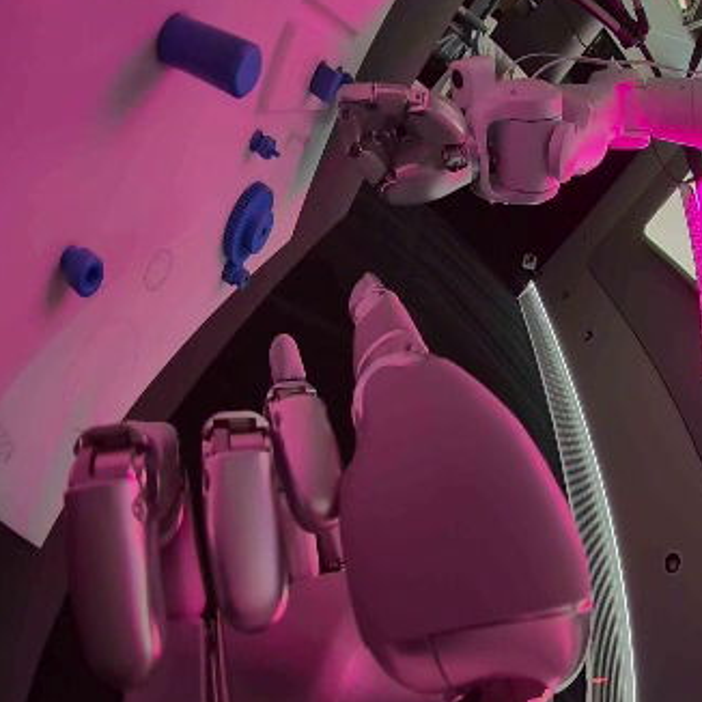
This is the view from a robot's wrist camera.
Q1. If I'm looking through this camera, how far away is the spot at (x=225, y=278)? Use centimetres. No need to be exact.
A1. I'd say 25 centimetres.

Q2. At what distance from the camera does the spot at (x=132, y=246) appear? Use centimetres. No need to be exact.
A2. The camera is 12 centimetres from the spot at (x=132, y=246).

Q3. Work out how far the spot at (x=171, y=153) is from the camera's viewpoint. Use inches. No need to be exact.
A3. I'd estimate 5 inches.

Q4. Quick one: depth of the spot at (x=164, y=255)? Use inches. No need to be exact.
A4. Its depth is about 6 inches.

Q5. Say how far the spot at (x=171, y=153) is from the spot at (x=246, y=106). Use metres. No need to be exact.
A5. Best guess: 0.06 metres.

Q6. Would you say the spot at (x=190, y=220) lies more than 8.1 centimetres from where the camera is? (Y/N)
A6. Y

